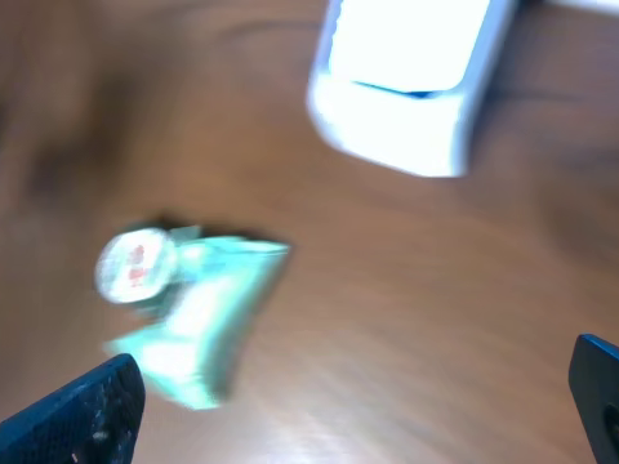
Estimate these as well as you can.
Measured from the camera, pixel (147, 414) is 34 centimetres away.
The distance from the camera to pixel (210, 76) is 39 centimetres.
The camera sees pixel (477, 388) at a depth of 24 centimetres.
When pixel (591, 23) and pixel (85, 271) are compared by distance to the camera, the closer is pixel (591, 23).
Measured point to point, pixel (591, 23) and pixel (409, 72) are 14 centimetres apart.
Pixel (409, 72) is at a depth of 23 centimetres.
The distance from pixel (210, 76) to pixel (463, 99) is 25 centimetres.
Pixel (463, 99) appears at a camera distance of 22 centimetres.
